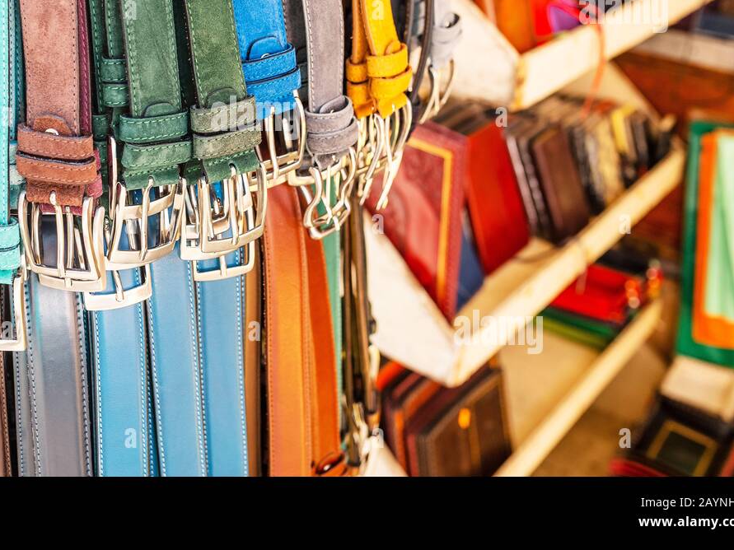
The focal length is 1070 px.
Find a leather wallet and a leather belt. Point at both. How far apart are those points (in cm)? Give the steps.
Leather wallet: pixel (429, 210), depth ≈ 87.2 cm
Leather belt: pixel (299, 347), depth ≈ 64.4 cm
Offset in the image plane ≈ 13.5 cm
Depth offset = 87.2 - 64.4 = 22.8 cm
Distance = sqrt(offset in the image plane^2 + depth offset^2) = sqrt(13.5^2 + 22.8^2) = 26.5 cm
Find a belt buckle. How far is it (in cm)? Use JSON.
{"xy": [141, 221], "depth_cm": 56.1}
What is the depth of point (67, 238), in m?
0.555
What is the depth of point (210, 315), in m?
0.612
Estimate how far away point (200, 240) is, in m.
0.569
